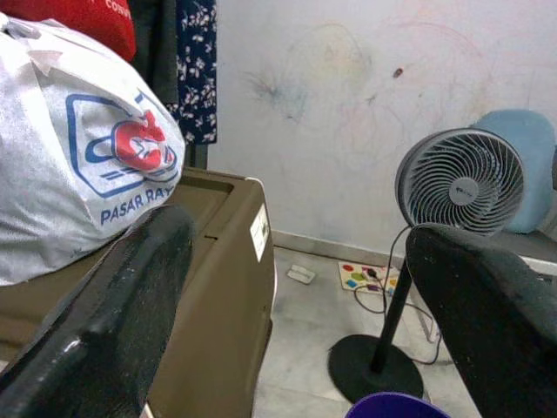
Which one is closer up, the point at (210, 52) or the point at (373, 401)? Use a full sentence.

Checking the point at (210, 52) against the point at (373, 401), the one with less depth is the point at (373, 401).

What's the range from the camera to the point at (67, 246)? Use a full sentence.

The point at (67, 246) is at a depth of 30.6 centimeters.

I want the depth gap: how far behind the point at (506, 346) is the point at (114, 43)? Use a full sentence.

Along the viewing axis, the point at (114, 43) lies beyond the point at (506, 346) by 40.2 centimeters.

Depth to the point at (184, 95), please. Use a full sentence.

The range from the camera to the point at (184, 95) is 118.7 centimeters.

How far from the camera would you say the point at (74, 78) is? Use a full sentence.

The point at (74, 78) has a depth from the camera of 30.7 centimeters.

